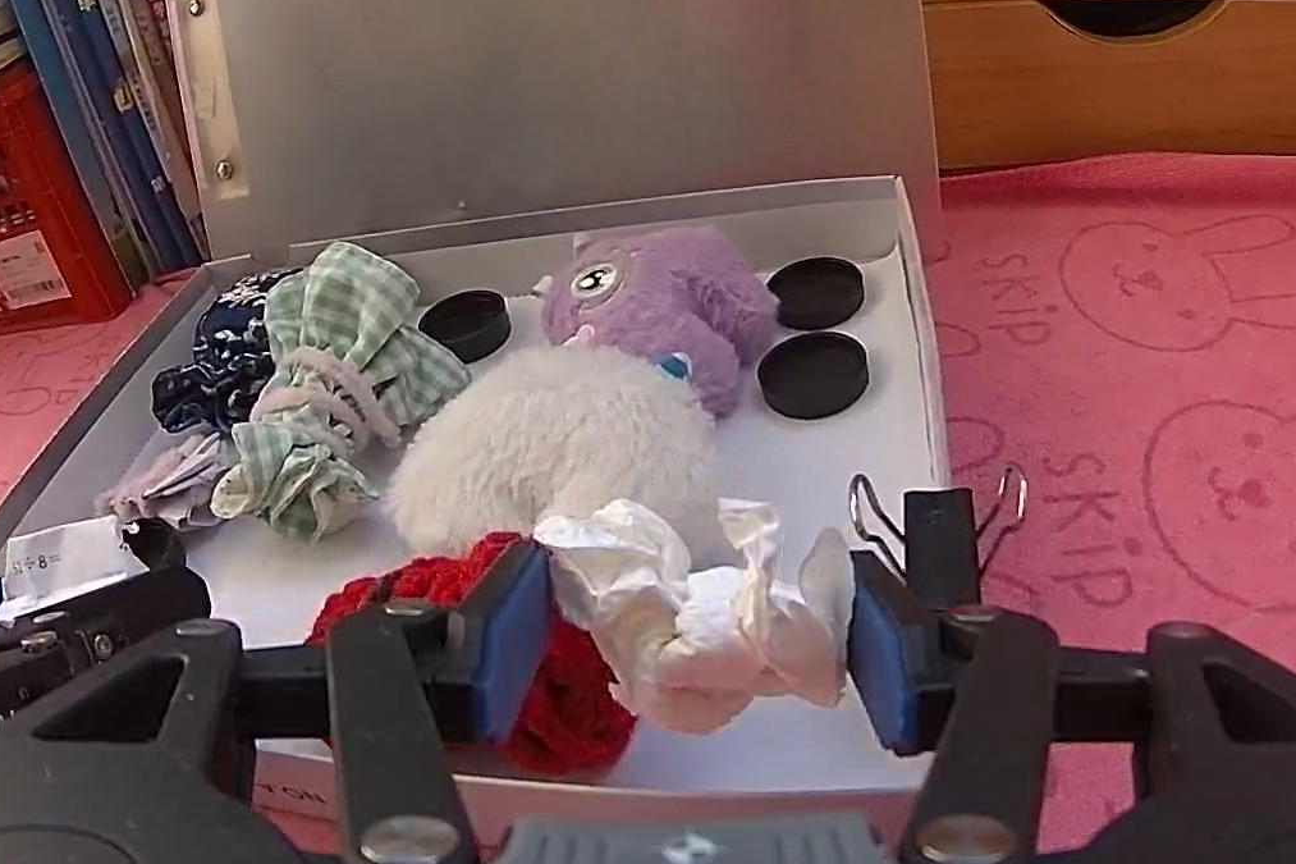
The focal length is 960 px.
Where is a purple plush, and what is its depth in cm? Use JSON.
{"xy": [650, 304], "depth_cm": 28.3}
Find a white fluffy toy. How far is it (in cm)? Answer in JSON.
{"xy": [549, 446], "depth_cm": 22.9}
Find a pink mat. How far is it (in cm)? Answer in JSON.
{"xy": [1277, 484], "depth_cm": 22.2}
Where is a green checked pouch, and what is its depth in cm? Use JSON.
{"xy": [331, 380], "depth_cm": 27.5}
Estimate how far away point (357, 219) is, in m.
0.379
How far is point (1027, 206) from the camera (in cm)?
35.5
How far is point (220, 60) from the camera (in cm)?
36.4
